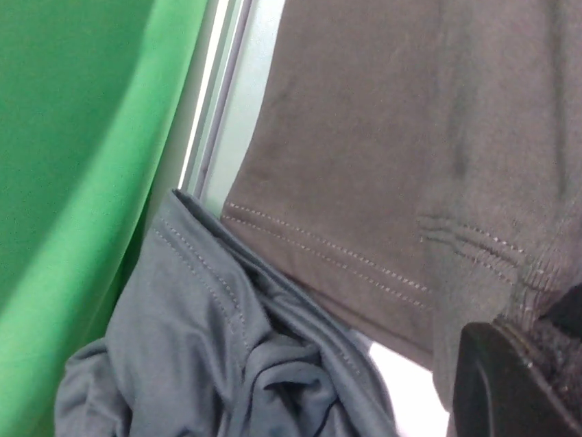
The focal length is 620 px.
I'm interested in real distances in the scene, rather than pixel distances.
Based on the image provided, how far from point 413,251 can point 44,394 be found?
0.587ft

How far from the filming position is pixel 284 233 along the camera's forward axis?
0.263 metres

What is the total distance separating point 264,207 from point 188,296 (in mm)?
52

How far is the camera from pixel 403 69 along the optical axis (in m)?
0.233

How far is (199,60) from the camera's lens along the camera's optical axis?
28.4 centimetres

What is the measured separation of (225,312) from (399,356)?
72 mm

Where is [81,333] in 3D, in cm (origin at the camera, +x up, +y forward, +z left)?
(-5.3, 28.4, 9.6)

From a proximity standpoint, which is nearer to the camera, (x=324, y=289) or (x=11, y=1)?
(x=11, y=1)

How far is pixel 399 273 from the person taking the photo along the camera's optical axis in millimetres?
241

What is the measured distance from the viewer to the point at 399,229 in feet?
0.788

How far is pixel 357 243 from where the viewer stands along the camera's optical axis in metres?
0.250

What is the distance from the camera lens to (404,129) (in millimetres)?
235

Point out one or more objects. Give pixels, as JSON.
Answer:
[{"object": "ribbed cuff", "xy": [524, 274]}]

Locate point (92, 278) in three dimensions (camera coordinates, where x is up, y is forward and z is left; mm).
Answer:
(-27, 278, 89)

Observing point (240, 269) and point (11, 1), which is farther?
point (240, 269)

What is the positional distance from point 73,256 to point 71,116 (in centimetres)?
6.3

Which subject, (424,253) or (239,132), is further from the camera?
(239,132)

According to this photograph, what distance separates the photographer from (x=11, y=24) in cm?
21.2
